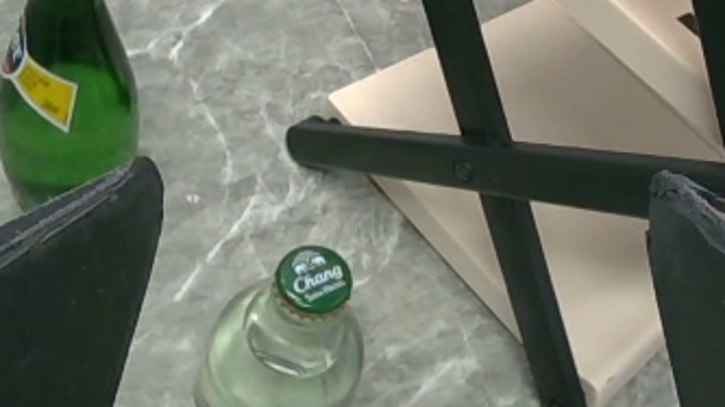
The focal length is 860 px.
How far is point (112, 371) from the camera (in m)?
0.13
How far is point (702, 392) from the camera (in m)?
0.12
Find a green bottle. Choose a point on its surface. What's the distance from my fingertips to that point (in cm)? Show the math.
Where the fingertips would meet: at (400, 189), depth ~ 14.9 cm
Green bottle: at (68, 92), depth ~ 39.0 cm
Forward = object depth - fingertip depth = 39.0 - 14.9 = 24.1 cm
Right of the fingertips ~ -16.2 cm
Down from the fingertips ~ -1.6 cm
Straight-line distance = sqrt(forward**2 + right**2 + down**2) = sqrt(24.1**2 + (-16.2)**2 + (-1.6)**2) = 29.1 cm
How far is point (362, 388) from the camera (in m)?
0.45
